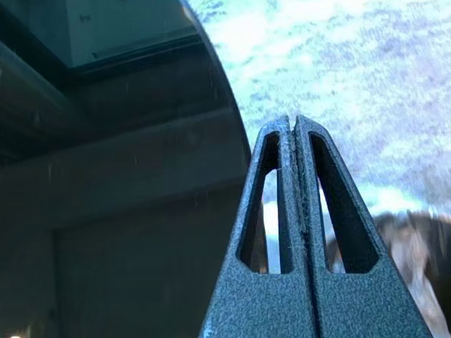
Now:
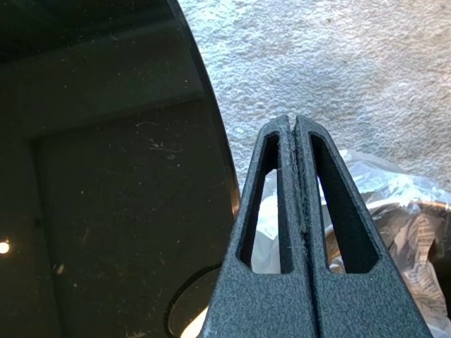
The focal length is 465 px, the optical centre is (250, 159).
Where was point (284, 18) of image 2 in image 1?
[294, 91]
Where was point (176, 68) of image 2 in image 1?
[208, 85]
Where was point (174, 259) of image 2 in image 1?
[204, 224]
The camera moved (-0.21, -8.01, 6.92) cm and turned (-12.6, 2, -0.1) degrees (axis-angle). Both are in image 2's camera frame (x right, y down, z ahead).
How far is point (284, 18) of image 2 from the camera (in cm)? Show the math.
Match in image 1: (294, 91)
Lens distortion: small
Without the rotation = (294, 91) rotated by (12.6, -2, 0.1) degrees = (280, -18)
Disparity in y = -18 − 18 = -36 px
Pixels from centre = -18 − 159 = -177 px
Depth = (focal length × move down − pixels from centre × move ahead) / disparity = (465 × (-8.01) − (-177) × 6.92) / (-36) = (-3724.65 − (-1224.84)) / (-36) = -2499.81 / (-36) = 69.4 cm
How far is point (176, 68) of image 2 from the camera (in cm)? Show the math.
Match in image 1: (208, 85)
Lens distortion: small
Without the rotation = (208, 85) rotated by (12.6, -2, 0.1) degrees = (189, -26)
Disparity in y = -26 − 68 = -94 px
Pixels from centre = -26 − 159 = -185 px
Depth = (focal length × move down − pixels from centre × move ahead) / disparity = (465 × (-8.01) − (-185) × 6.92) / (-94) = (-3724.65 − (-1280.2)) / (-94) = -2444.45 / (-94) = 26.0 cm
